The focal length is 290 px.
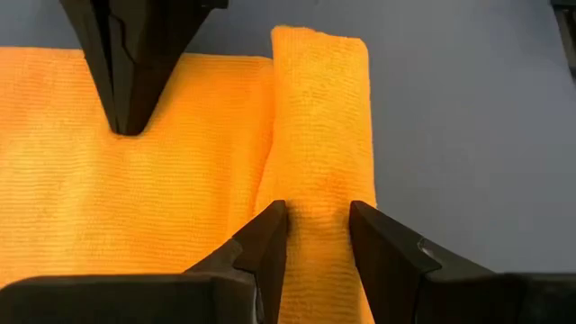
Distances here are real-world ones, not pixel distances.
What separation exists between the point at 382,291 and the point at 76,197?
12.6cm

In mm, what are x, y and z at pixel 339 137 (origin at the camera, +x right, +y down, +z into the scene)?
(20, -11, 120)

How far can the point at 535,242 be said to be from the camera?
0.445ft

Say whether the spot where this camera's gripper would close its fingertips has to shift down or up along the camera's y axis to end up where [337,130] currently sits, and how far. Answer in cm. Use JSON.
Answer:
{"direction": "up", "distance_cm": 3.3}

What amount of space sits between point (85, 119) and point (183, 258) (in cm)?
8.3

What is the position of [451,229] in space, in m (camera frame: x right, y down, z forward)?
(0.075, 0.030, 0.135)

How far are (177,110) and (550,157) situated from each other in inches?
7.63

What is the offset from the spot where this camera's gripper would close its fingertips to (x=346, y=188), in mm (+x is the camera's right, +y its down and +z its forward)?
(12, -10, 3)

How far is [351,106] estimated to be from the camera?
0.126 metres

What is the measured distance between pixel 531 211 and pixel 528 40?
11.1 cm

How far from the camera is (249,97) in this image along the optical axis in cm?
14.6

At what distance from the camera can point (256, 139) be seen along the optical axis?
13.7cm

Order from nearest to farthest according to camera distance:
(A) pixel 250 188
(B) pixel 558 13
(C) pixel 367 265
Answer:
(C) pixel 367 265 < (A) pixel 250 188 < (B) pixel 558 13

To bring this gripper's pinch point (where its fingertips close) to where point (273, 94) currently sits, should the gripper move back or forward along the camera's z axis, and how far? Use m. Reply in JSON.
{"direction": "forward", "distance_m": 0.035}

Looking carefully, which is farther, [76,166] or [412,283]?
[76,166]

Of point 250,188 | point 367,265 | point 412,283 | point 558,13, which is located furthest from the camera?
point 558,13

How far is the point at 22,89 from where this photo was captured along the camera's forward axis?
14.0 cm

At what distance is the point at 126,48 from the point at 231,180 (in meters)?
0.068

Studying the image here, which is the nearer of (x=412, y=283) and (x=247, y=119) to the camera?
(x=412, y=283)

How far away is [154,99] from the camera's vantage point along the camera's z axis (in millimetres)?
134

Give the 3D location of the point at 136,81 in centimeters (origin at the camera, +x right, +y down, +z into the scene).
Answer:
(-6.5, -3.5, 12.1)

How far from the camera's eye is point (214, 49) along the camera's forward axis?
0.156m

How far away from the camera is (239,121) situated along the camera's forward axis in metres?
0.142

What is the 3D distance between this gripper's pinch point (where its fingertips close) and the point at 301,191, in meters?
0.011

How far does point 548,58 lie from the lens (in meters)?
0.174

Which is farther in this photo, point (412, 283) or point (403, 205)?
point (403, 205)

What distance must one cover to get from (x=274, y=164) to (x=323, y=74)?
0.045 m
